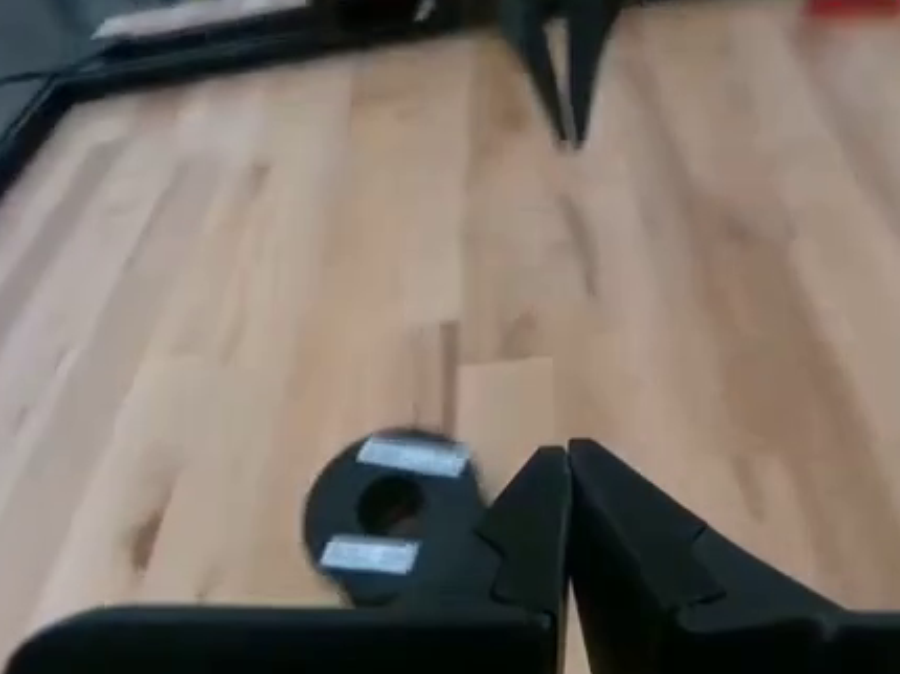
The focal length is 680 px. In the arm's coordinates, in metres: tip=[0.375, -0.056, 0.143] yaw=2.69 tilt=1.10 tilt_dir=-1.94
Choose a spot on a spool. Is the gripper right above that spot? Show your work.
Spool: at (396, 507)
Spot straight below the gripper: below the image
Offset right in the image ≈ -0.076 m
Offset up in the image ≈ 0.075 m
Image right, in the arm's axes = (cos(yaw), sin(yaw)) = (cos(2.69), sin(2.69)) = (-0.900, 0.436)
Image up, in the arm's axes = (-sin(yaw), cos(yaw)) = (-0.436, -0.900)
Move = offset right · image right + offset up · image up = -0.076 · (-0.900, 0.436) + 0.075 · (-0.436, -0.900) = (0.036, -0.101) m
New position = tip + move = (0.375, -0.056) + (0.036, -0.101) = (0.411, -0.157) m
Length of the move = √(0.036² + (-0.101)²) = 0.107 m
Lined up (within 0.02 m)? 0.107 ≥ 0.02, so no
